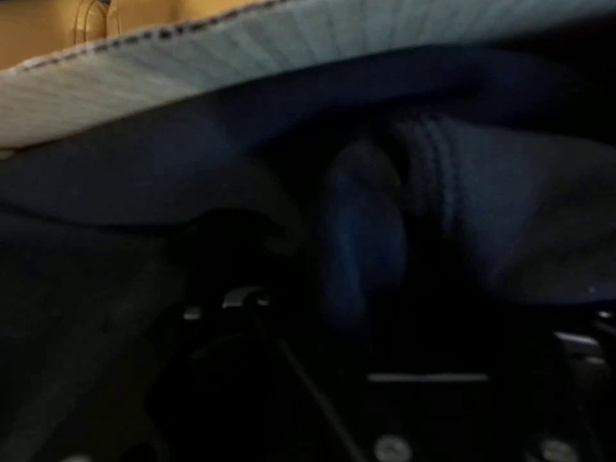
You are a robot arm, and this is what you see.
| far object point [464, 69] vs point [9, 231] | point [9, 231] |
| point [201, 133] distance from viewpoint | 12 cm |
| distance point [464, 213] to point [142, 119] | 9 cm |
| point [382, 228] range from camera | 11 cm |
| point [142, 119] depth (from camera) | 13 cm |
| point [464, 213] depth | 11 cm |
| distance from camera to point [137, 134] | 13 cm |
